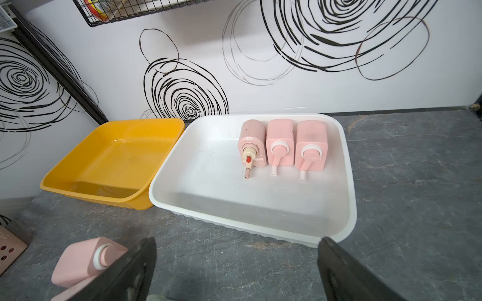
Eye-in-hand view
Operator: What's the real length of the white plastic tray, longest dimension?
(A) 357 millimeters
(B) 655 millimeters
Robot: (A) 357 millimeters
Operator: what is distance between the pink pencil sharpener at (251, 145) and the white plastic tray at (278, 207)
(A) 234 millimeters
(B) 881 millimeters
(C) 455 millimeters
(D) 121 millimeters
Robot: (D) 121 millimeters
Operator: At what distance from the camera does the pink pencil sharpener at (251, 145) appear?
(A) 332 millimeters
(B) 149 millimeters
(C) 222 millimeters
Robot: (A) 332 millimeters
